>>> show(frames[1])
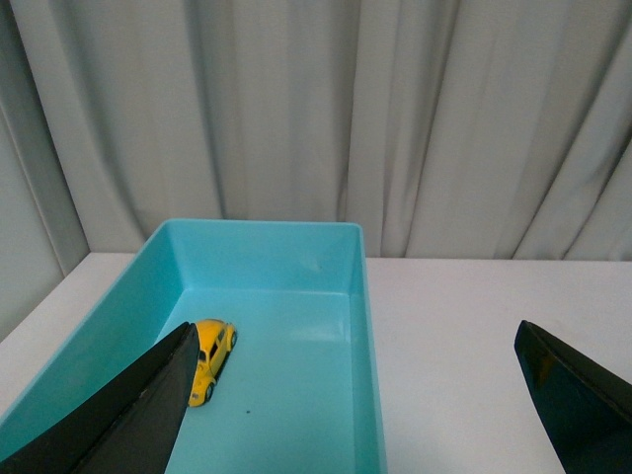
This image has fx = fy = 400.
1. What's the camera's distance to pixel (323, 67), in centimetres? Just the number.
42.4
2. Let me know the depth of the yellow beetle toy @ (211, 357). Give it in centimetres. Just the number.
36.5
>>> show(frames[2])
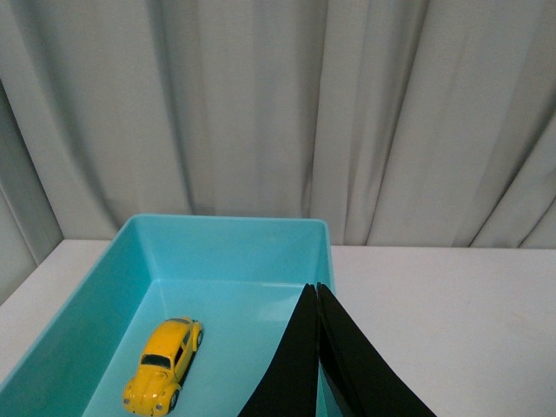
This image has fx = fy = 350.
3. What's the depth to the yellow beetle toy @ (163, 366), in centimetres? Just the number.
32.5
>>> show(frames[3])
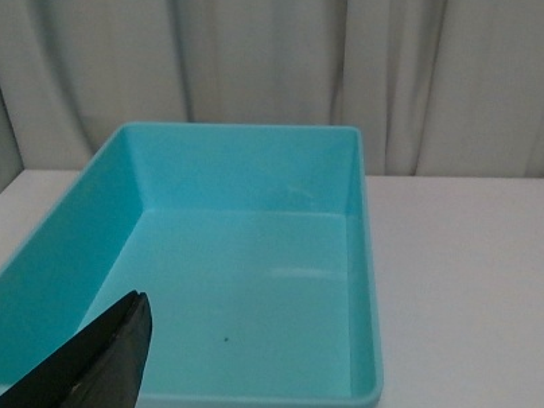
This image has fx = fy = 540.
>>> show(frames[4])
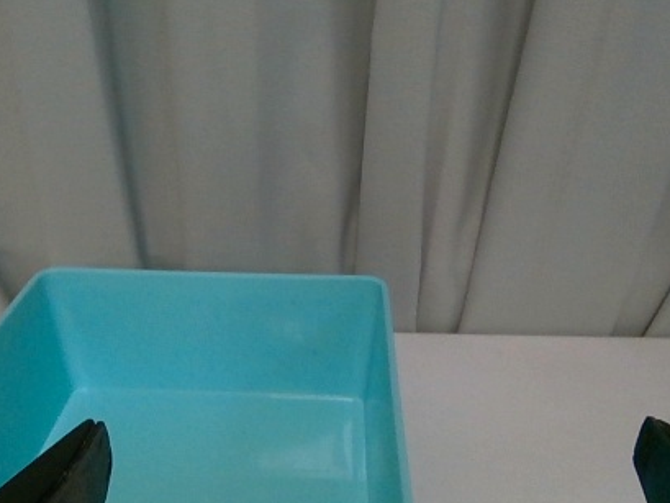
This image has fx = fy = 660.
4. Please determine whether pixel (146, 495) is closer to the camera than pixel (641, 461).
Nope
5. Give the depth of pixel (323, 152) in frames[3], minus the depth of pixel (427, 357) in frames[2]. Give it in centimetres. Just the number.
13.5
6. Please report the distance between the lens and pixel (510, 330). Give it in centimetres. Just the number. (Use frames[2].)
41.7
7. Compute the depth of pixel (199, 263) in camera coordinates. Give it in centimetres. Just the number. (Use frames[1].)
47.5
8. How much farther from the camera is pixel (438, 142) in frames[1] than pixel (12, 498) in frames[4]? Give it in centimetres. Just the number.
38.7
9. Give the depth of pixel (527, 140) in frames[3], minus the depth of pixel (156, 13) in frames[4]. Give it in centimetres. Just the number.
10.8
